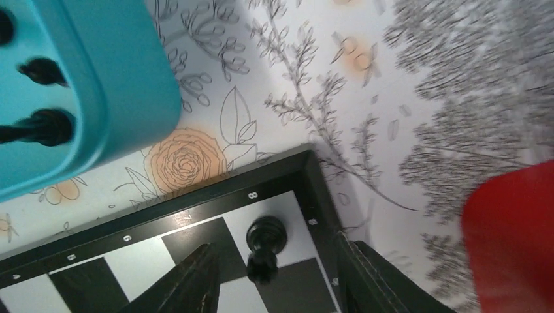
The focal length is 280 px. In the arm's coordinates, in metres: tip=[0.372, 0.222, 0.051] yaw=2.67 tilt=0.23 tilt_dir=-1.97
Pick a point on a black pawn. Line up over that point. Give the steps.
Black pawn: at (266, 235)
Where the gripper would land: (285, 227)
Error right in the image ≈ -0.008 m
Error up in the image ≈ -0.002 m
Image right, in the arm's axes = (cos(yaw), sin(yaw)) = (cos(2.67), sin(2.67)) = (-0.891, 0.454)
Image up, in the arm's axes = (-sin(yaw), cos(yaw)) = (-0.454, -0.891)
Move = error right × image right + error up × image up = -0.008 × (-0.891, 0.454) + (-0.002) × (-0.454, -0.891) = (0.008, -0.002) m
Goal = tip + move = (0.372, 0.222) + (0.008, -0.002) = (0.380, 0.220) m
Length of the move = √(0.008² + (-0.002)²) = 0.008 m
Lined up to begin with (within 0.02 m)? 0.008 < 0.02, so yes
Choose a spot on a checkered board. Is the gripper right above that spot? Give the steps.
Checkered board: at (97, 275)
Where the gripper would land: (285, 227)
Error right in the image ≈ -0.092 m
Error up in the image ≈ -0.028 m
Image right, in the arm's axes = (cos(yaw), sin(yaw)) = (cos(2.67), sin(2.67)) = (-0.891, 0.454)
Image up, in the arm's axes = (-sin(yaw), cos(yaw)) = (-0.454, -0.891)
Move = error right × image right + error up × image up = -0.092 × (-0.891, 0.454) + (-0.028) × (-0.454, -0.891) = (0.095, -0.017) m
Goal = tip + move = (0.372, 0.222) + (0.095, -0.017) = (0.467, 0.205) m
Length of the move = √(0.095² + (-0.017)²) = 0.097 m
Lined up (within 0.02 m)? 0.097 ≥ 0.02, so no
